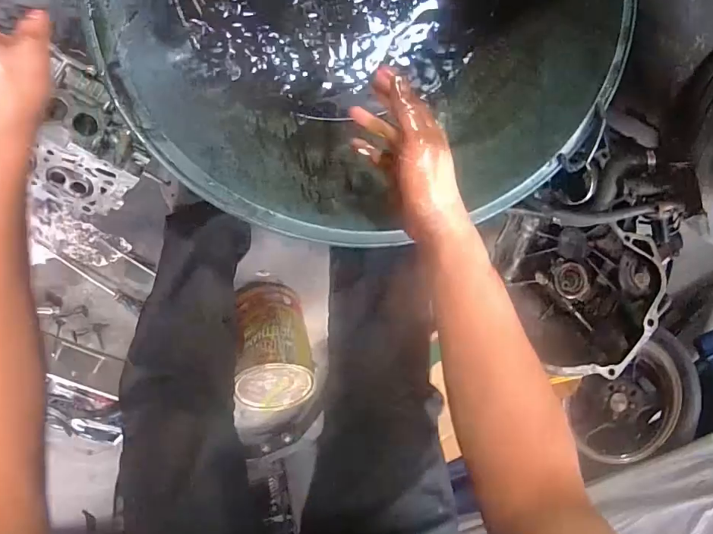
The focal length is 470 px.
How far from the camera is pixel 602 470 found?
3.811ft

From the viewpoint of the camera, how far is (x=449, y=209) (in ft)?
1.178

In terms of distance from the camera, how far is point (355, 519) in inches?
16.67

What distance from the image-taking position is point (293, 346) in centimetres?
82.4

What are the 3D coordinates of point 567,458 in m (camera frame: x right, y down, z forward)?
(0.160, 0.134, 0.297)

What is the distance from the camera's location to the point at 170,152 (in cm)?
41.7

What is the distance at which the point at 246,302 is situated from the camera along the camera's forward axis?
903 millimetres

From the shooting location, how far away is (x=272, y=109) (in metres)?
0.630

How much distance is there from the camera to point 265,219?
1.591 feet

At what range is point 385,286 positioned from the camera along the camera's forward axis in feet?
2.080
